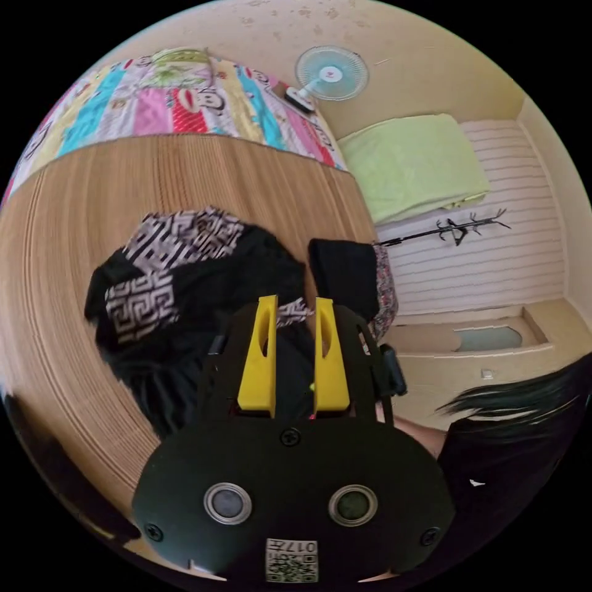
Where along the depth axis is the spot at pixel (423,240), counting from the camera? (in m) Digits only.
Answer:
1.973
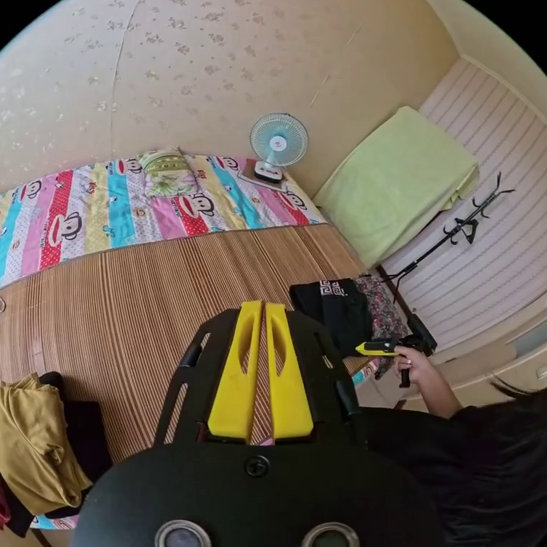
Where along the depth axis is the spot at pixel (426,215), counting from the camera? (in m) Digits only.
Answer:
1.915
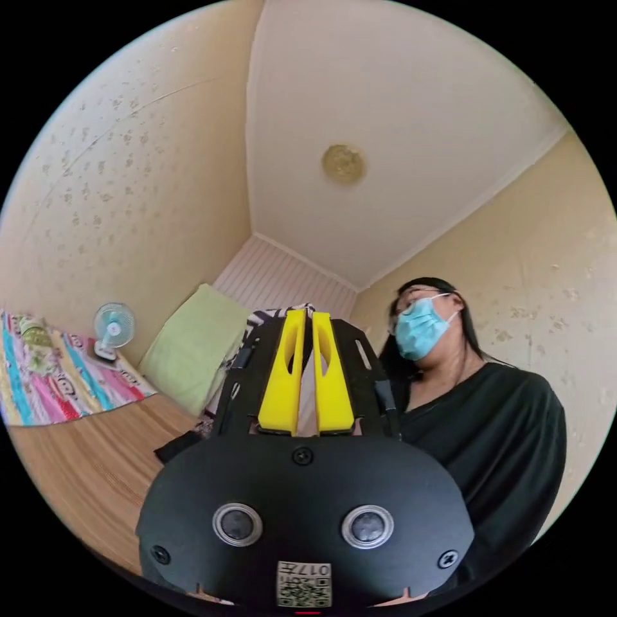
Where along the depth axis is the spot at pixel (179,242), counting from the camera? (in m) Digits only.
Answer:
1.835
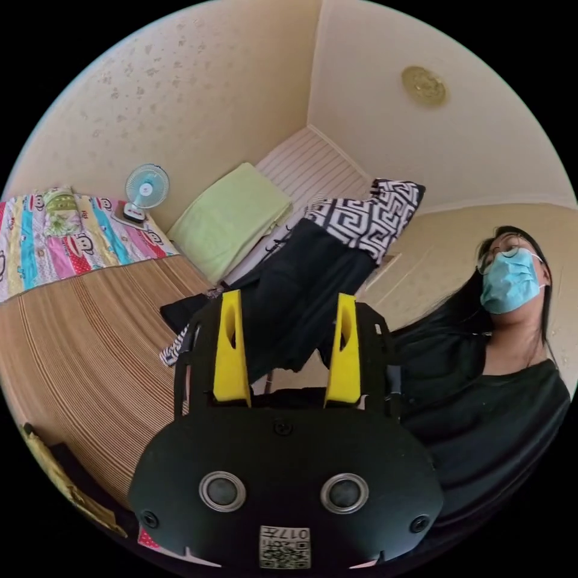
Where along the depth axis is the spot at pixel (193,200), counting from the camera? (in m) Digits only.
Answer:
2.165
